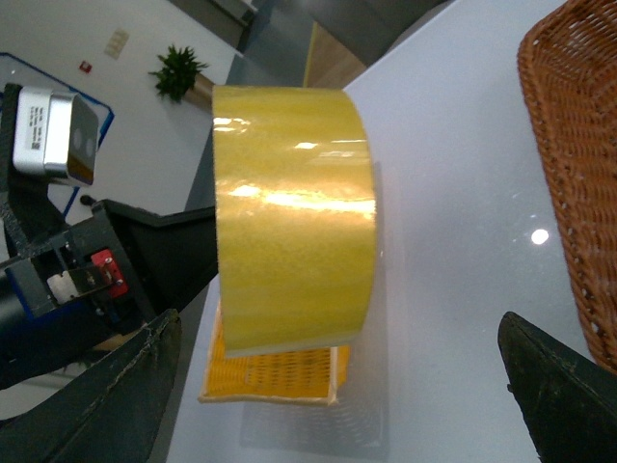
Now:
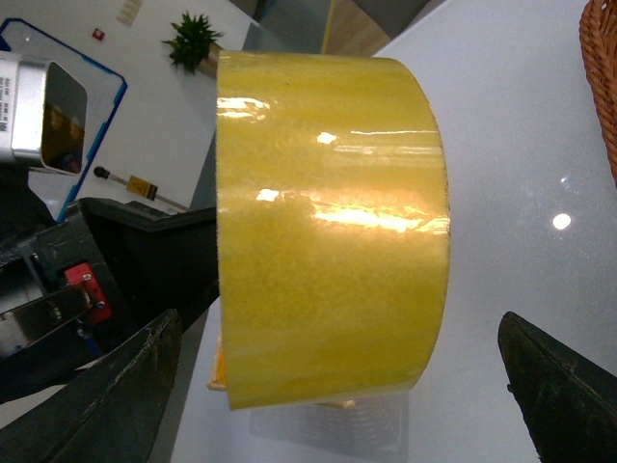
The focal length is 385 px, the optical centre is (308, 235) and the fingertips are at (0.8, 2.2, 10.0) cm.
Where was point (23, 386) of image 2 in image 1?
[48, 360]
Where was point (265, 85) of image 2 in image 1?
[247, 109]
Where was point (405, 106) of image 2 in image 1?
[345, 123]
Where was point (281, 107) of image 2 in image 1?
[258, 124]
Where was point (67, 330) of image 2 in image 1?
[89, 308]
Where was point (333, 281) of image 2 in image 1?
[300, 248]
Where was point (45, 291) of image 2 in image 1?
[73, 273]
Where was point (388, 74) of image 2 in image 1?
[334, 102]
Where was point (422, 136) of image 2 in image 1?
[357, 144]
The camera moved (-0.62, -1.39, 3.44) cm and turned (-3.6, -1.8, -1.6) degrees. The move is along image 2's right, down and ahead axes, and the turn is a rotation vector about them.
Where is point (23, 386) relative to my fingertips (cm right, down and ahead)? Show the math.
In image 1: (48, 360)
Lens distortion: small
Without the rotation = (48, 360) rotated by (3.6, 1.8, 1.6) degrees = (67, 325)
Disparity in y = 325 − 386 = -61 px
Pixels from centre = 325 − 235 = 90 px
Depth = (focal length × move down − pixels from centre × move ahead) / disparity = (385 × (-1.39) − 90 × 3.44) / (-61) = (-535.15 − 309.6) / (-61) = -844.75 / (-61) = 13.8 cm
Right of the camera = (x − centre x) × depth / focal length = (23 − 308) × 13.8 / 385 = -10.2 cm
Down from the camera = (y − centre y) × depth / focal length = (386 − 235) × 13.8 / 385 = 5.4 cm
Offset = (right, down, depth) − fingertips = (-10.2, 5.4, 13.8) − (0.8, 2.2, 10.0) = (-11.0, 3.2, 3.8) cm
Between the fingers? no
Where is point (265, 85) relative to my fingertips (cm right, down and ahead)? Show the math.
In image 1: (247, 109)
Lens distortion: small
Without the rotation = (247, 109) rotated by (3.6, 1.8, 1.6) degrees = (262, 81)
Disparity in y = 81 − 85 = -4 px, too small to triangulate
Depth ≈ 8.6 cm
Right of the camera = (x − centre x) × depth / focal length = (265 − 308) × 8.6 / 385 = -1.0 cm
Down from the camera = (y − centre y) × depth / focal length = (85 − 235) × 8.6 / 385 = -3.4 cm
Offset = (right, down, depth) − fingertips = (-1.0, -3.4, 8.6) − (0.8, 2.2, 10.0) = (-1.8, -5.6, -1.4) cm
Between the fingers? no
